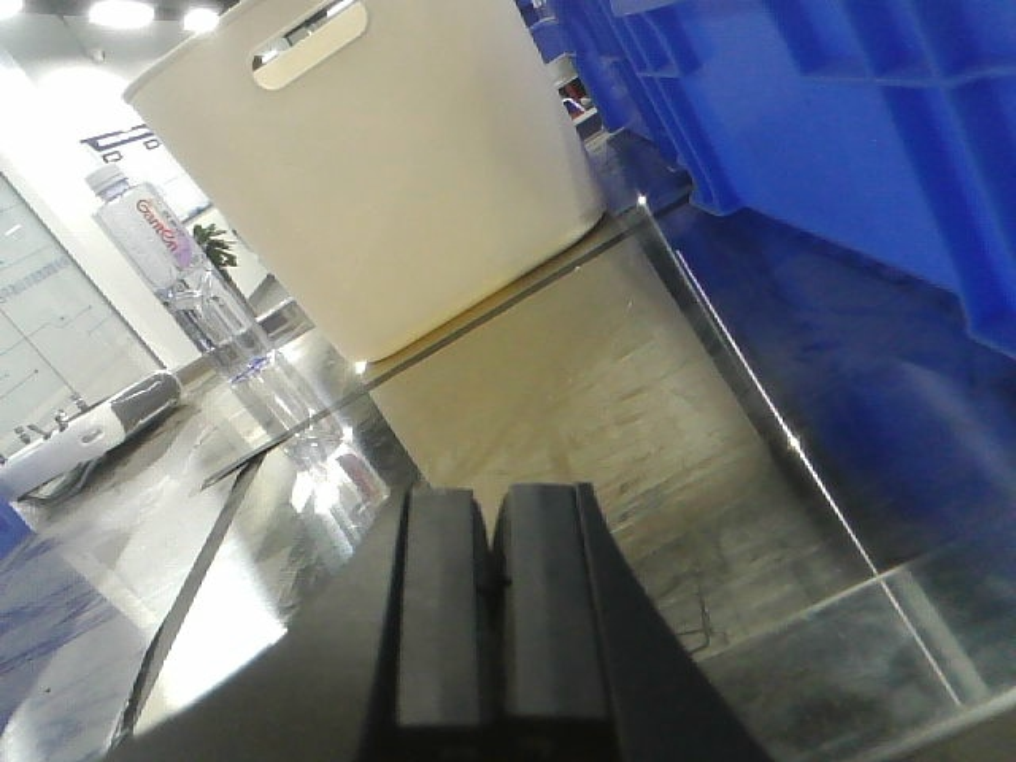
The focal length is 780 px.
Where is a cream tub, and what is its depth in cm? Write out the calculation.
Location: (397, 175)
Opposite edges: (241, 237), (531, 37)
Span in pixels = √((531 - 241)² + (237 - 37)²) = 352 px
True span ≈ 22.5 cm
Distance = focal length · true span / span in pixels = 780 · 22.5 / 352 = 49.9 cm
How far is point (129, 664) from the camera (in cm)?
36.7
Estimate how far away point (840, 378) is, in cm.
25.5
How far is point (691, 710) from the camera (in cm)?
7.0
